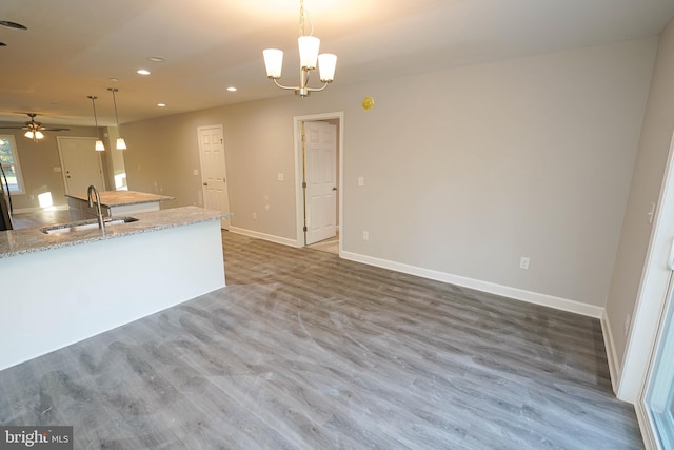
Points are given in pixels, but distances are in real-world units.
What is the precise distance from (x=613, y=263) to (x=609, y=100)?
1.42 meters

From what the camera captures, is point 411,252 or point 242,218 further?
point 242,218

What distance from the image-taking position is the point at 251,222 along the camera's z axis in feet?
19.2

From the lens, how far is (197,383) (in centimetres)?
206

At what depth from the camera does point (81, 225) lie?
2990 millimetres

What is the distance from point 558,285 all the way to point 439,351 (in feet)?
5.19

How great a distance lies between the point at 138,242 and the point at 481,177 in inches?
137

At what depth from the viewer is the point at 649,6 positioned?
1908mm

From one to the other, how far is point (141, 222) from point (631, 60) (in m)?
4.48

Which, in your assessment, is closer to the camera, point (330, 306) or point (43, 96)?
point (330, 306)

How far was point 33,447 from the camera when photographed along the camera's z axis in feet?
5.31

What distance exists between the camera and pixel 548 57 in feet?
9.16

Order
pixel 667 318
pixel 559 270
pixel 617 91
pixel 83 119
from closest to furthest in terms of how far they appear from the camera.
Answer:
pixel 667 318 → pixel 617 91 → pixel 559 270 → pixel 83 119

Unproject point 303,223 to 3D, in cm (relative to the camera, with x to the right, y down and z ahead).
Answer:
(-55, -2, 514)

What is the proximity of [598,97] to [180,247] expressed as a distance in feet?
13.4

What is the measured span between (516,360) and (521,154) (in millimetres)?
1920

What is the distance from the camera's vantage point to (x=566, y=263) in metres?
3.00

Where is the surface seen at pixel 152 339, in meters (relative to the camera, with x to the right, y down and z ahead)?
(-1.52, 0.95, 2.55)

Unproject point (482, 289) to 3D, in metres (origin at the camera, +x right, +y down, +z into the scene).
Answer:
(1.65, 0.73, 3.50)

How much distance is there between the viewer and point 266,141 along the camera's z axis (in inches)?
204

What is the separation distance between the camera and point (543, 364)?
89.6 inches

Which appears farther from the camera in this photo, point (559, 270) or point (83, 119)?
point (83, 119)

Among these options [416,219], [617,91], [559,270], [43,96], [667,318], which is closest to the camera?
[667,318]
